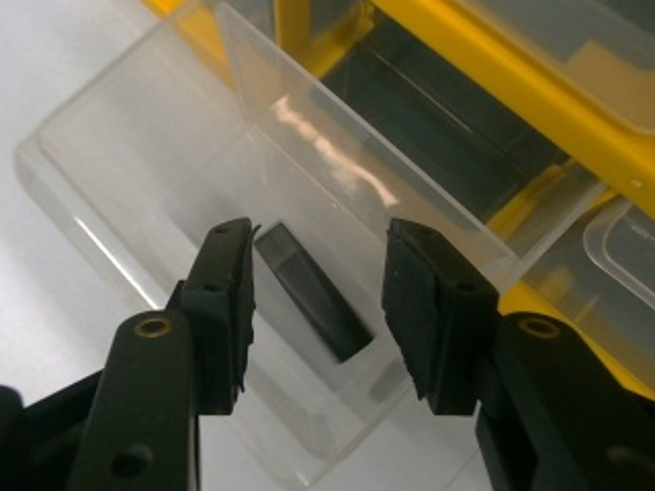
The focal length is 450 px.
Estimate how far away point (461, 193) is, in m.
0.201
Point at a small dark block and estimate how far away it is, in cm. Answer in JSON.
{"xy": [312, 293], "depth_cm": 18.0}
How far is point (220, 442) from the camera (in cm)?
19.6
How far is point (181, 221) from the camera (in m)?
0.223
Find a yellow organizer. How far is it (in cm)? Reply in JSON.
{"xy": [568, 113], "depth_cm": 10.0}
